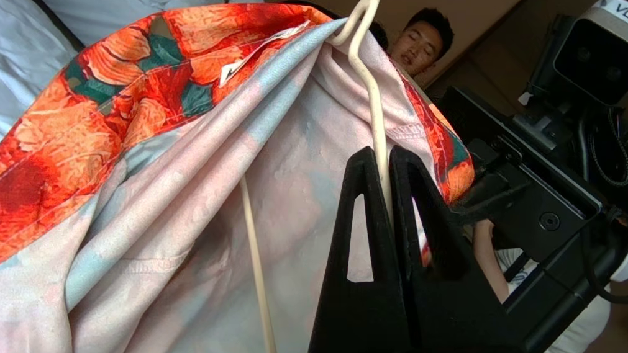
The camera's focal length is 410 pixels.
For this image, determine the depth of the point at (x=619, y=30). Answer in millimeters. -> 184 millimeters
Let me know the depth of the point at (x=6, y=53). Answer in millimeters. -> 667 millimeters
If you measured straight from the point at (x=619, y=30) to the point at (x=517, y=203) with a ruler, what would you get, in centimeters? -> 9.8 centimeters
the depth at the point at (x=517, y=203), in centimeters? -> 21.0 centimeters
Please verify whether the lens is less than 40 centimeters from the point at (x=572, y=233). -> Yep
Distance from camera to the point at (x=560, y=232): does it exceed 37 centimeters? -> Nope
